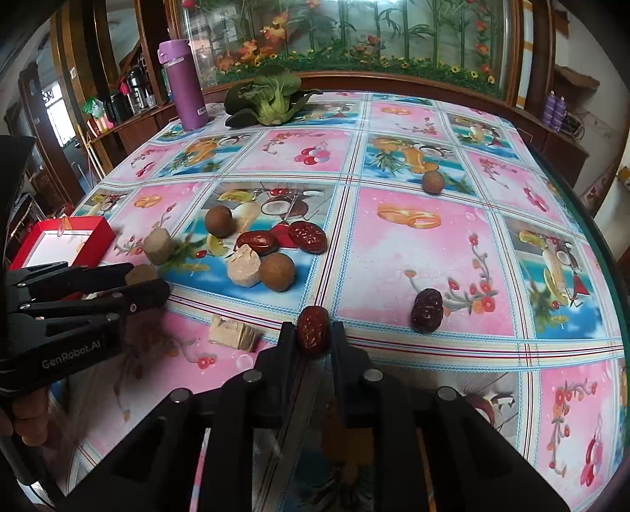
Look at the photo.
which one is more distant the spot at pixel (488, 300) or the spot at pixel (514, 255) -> the spot at pixel (514, 255)
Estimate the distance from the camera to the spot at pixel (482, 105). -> 78.1 cm
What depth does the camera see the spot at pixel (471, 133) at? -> 30.5 cm
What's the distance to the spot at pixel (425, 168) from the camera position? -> 23.2 cm
